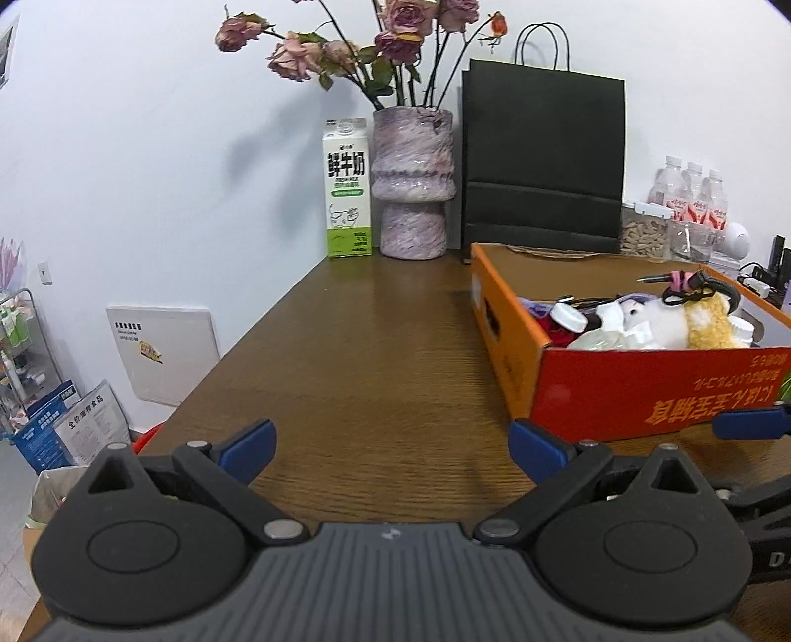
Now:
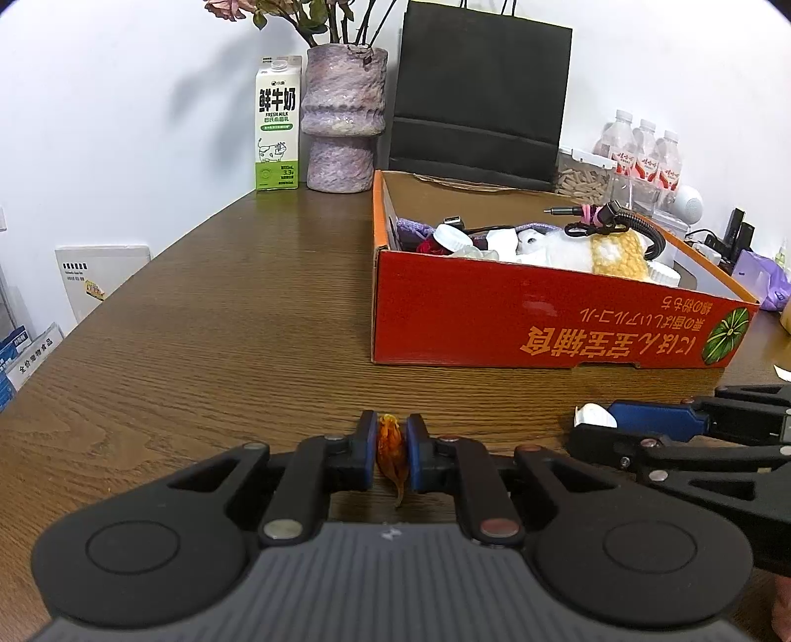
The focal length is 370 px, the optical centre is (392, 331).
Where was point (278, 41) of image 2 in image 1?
[339, 101]
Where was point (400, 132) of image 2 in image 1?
[475, 197]
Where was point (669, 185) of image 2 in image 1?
[718, 225]
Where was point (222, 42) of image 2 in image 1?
[280, 102]
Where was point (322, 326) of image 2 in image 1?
[459, 412]
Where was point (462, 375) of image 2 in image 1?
hidden
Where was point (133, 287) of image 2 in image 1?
[231, 368]
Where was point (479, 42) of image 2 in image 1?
[542, 101]
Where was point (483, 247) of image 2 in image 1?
[597, 324]
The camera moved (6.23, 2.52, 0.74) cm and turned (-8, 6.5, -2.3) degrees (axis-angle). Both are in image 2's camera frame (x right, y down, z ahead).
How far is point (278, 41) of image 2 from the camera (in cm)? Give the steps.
Match in image 1: (339, 101)
Lens distortion: too large to triangulate
Depth by eye ≈ 49.0 cm
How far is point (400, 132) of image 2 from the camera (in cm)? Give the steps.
Match in image 1: (475, 197)
Lens distortion: too large to triangulate
Depth by eye ≈ 48.5 cm
